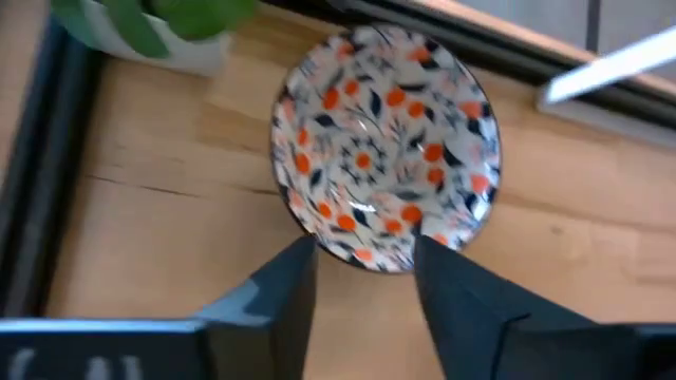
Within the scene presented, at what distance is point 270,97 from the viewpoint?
203mm

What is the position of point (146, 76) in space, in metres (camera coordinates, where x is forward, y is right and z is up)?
(0.184, -0.105, 0.063)

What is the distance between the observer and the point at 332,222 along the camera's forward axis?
185 mm

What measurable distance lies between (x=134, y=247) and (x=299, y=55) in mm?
143

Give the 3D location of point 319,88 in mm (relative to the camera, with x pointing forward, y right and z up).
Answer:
(184, -11, 56)

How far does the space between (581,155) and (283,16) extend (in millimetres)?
251

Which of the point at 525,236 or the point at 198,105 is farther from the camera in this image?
the point at 525,236

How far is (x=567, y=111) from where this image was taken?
0.270 meters

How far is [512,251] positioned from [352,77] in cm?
17.0

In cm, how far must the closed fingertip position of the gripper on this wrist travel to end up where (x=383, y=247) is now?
7.3

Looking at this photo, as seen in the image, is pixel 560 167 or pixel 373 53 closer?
pixel 373 53

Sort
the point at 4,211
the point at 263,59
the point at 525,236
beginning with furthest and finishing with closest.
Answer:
1. the point at 525,236
2. the point at 263,59
3. the point at 4,211

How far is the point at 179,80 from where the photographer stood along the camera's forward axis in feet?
0.618

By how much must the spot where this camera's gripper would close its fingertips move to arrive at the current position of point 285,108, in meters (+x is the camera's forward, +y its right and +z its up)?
(0.052, -0.036, 0.059)

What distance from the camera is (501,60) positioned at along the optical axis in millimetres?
244

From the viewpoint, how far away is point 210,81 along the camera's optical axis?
0.193 meters

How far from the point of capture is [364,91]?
0.198 metres

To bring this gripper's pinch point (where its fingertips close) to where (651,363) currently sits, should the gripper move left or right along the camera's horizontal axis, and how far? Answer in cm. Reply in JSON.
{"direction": "right", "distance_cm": 2.4}

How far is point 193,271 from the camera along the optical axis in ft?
0.604

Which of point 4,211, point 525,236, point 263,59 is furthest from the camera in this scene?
point 525,236

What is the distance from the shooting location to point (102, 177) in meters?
0.175

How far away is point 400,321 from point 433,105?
0.443 feet

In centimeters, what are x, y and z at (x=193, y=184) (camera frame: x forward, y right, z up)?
(18.7, -8.1, 0.5)

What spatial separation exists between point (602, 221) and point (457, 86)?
0.631 ft

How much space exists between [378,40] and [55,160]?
172 mm

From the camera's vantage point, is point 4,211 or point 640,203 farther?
point 640,203

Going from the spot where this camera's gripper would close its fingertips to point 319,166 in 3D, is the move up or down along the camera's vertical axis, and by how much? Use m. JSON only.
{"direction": "up", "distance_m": 0.034}
